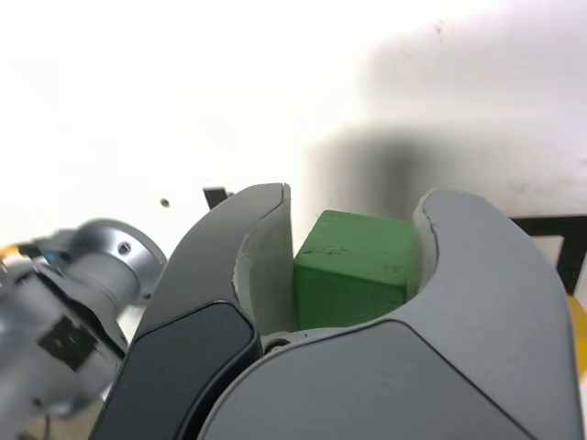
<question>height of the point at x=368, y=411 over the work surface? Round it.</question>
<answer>The point at x=368, y=411 is 9 inches above the work surface.</answer>
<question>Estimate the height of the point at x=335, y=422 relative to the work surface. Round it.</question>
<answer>Measured up from the work surface, the point at x=335, y=422 is at 9 inches.</answer>
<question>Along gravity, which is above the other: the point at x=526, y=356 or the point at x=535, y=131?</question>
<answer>The one that's higher is the point at x=526, y=356.</answer>
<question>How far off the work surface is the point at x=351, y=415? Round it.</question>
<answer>Relative to the work surface, the height of the point at x=351, y=415 is 9 inches.</answer>
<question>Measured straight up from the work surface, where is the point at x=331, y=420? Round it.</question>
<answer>Relative to the work surface, the height of the point at x=331, y=420 is 9 inches.</answer>
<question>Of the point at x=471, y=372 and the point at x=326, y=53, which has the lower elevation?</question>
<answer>The one that's lower is the point at x=326, y=53.</answer>
